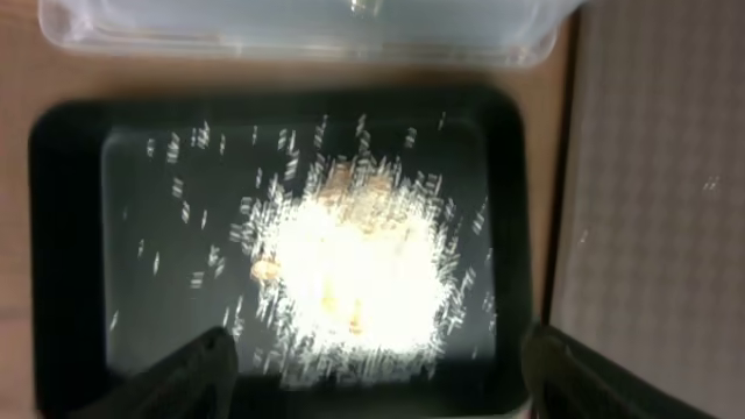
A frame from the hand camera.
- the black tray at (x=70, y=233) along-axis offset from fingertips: 119 millimeters
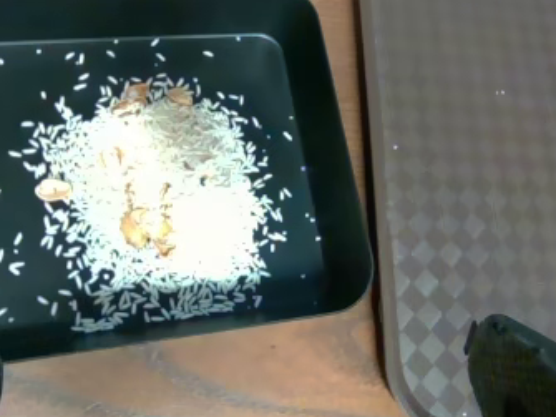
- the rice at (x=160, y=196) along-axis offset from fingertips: 185 millimeters
